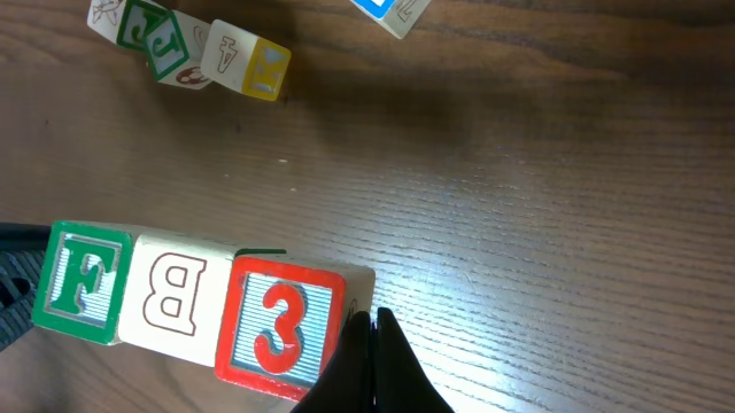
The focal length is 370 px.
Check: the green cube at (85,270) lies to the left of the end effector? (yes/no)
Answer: yes
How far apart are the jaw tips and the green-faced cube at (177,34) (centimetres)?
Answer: The gap between the jaw tips and the green-faced cube at (177,34) is about 19 centimetres.
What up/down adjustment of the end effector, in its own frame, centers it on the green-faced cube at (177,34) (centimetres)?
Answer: In the tool frame, the vertical correction needed to align with the green-faced cube at (177,34) is 7 centimetres up.
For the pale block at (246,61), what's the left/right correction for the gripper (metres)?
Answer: In the left-right direction, the pale block at (246,61) is displaced from the claw by 0.06 metres to the left.
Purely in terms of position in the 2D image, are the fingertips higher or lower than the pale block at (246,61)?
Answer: In the 2D image, the fingertips appear lower than the pale block at (246,61).
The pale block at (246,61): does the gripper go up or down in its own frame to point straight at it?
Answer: In the end effector's frame, the vertical direction toward the pale block at (246,61) is up.
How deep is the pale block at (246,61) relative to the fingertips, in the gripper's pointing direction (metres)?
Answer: The forward offset of the pale block at (246,61) from the gripper's fingertips along the gripper's axis is 0.12 metres.
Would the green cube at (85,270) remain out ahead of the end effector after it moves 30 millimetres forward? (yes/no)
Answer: no
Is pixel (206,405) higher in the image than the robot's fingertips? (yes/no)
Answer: No.
